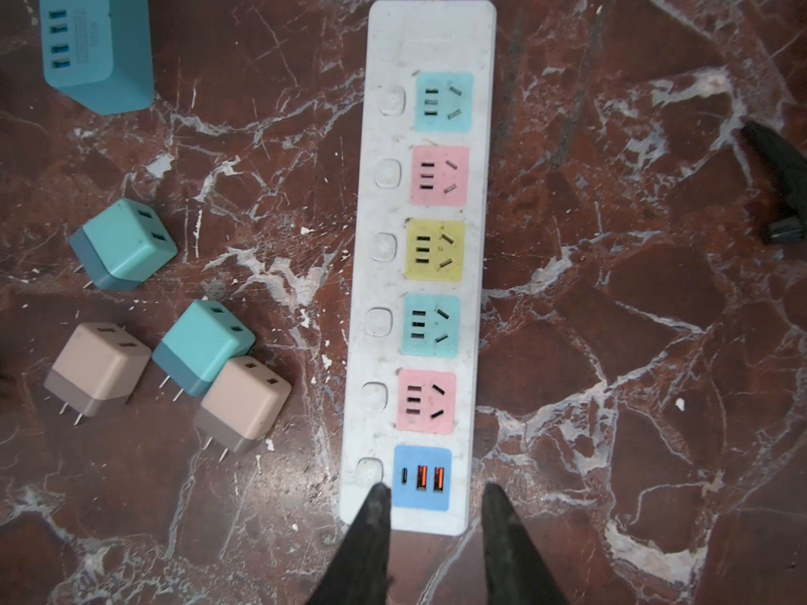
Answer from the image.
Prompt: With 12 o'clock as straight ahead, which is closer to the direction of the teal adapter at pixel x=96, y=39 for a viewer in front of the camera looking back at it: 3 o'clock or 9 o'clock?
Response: 3 o'clock

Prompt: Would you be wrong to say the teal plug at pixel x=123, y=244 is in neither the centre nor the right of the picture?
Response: no

